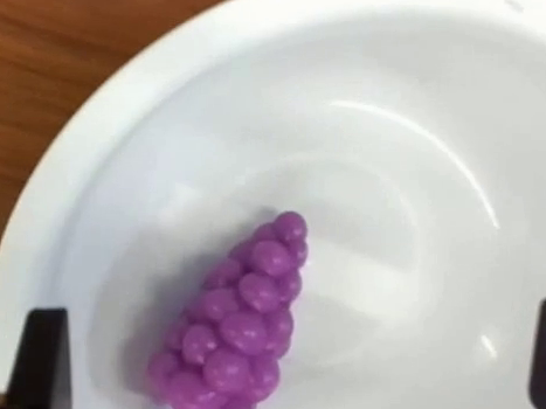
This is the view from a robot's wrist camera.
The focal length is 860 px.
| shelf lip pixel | Not in this picture |
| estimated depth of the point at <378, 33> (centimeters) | 24 |
